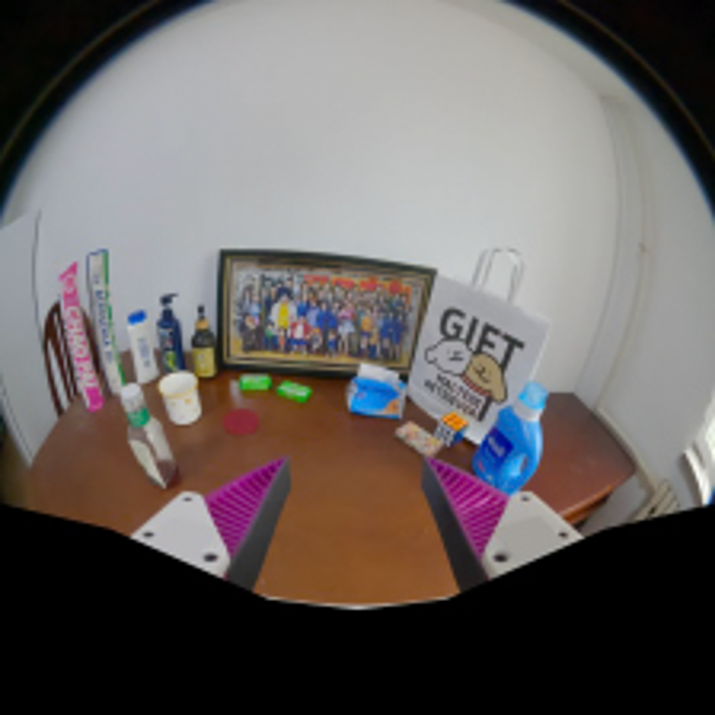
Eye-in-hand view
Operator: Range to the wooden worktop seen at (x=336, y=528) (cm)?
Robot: 39.3 cm
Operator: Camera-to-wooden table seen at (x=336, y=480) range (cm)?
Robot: 48.7 cm
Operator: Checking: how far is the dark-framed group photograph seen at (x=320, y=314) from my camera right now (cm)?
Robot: 74.9 cm
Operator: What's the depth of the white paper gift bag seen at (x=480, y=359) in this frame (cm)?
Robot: 58.0 cm
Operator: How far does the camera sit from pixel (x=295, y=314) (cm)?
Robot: 73.9 cm
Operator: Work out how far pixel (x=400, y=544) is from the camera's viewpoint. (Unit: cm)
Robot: 37.5 cm
